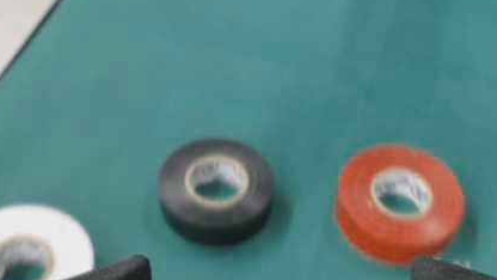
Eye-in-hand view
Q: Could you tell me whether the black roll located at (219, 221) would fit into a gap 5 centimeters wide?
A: no
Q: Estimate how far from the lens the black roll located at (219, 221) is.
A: Estimated at 42.2 centimeters.
